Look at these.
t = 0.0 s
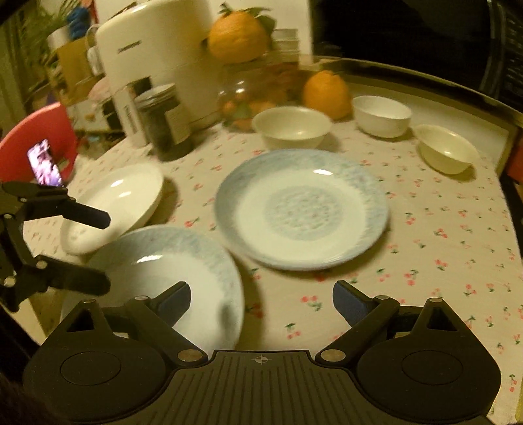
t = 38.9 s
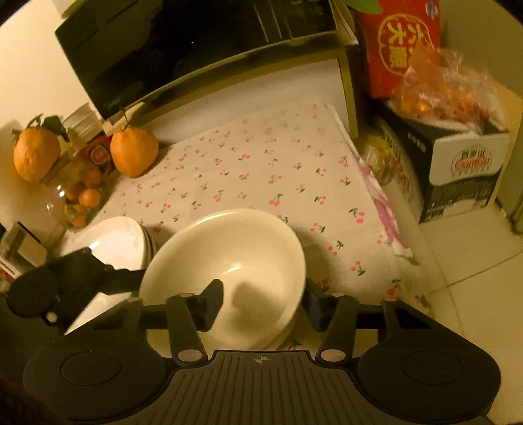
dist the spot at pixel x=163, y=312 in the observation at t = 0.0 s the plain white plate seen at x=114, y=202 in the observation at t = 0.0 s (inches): 11.7
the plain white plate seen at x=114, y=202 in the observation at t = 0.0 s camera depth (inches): 12.6
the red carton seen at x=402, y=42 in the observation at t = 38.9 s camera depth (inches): 14.8
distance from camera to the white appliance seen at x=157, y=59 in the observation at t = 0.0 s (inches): 12.7
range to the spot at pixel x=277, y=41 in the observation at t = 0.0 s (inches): 14.8
